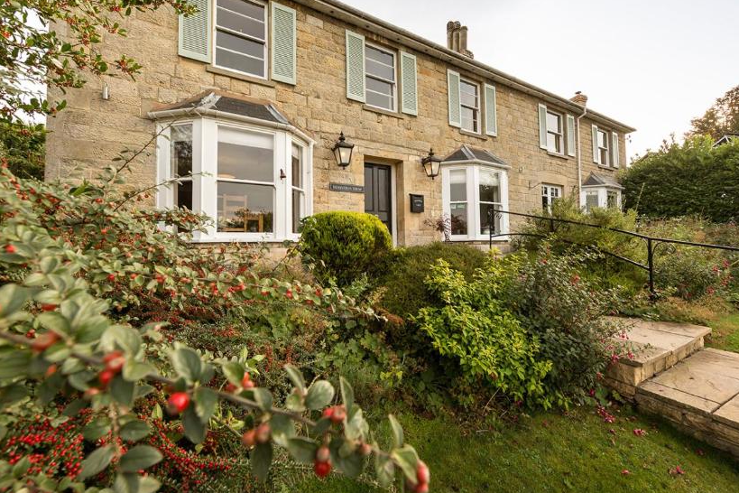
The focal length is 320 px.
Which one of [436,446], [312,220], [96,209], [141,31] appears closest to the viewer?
[96,209]

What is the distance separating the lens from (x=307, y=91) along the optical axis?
21.5 feet

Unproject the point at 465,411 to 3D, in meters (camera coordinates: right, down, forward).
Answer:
(0.82, 1.36, 2.67)

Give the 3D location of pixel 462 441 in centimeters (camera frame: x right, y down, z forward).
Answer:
(73, 146, 242)

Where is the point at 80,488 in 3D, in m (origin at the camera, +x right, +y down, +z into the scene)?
(-0.73, 0.62, 0.95)

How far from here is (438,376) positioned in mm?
2951

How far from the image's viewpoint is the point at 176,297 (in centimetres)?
180

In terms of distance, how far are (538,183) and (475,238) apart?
384 cm

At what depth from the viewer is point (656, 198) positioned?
35.9 feet

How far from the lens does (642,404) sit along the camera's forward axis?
260cm

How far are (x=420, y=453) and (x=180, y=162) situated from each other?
5337 mm

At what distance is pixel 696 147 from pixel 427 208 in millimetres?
11095

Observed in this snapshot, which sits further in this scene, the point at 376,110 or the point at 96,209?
the point at 376,110

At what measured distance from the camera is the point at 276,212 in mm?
5770

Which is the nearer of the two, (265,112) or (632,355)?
(632,355)

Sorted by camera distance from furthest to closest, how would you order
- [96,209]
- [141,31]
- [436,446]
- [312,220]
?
1. [141,31]
2. [312,220]
3. [436,446]
4. [96,209]

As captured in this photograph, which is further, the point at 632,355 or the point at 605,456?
the point at 632,355

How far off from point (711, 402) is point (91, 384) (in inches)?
147

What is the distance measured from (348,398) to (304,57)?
7.26m

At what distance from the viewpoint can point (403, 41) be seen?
750 centimetres

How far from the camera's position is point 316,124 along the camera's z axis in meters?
6.61

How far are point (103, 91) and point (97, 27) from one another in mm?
941

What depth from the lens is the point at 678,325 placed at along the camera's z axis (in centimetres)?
366
